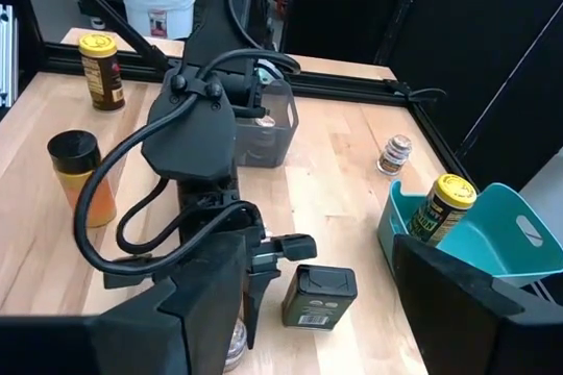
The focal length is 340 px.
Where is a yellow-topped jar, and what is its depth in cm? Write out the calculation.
Location: (446, 204)
Edges: (426, 199), (458, 220)
Span in the image = √((458 - 426)² + (220 - 199)²) = 38 px
Real span ≈ 4.4 cm
Depth = focal length · real span / span in the image = 340 · 4.4 / 38 = 39.4 cm
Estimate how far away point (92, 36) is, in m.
0.488
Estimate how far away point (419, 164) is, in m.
0.605
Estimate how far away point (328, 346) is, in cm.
35.3
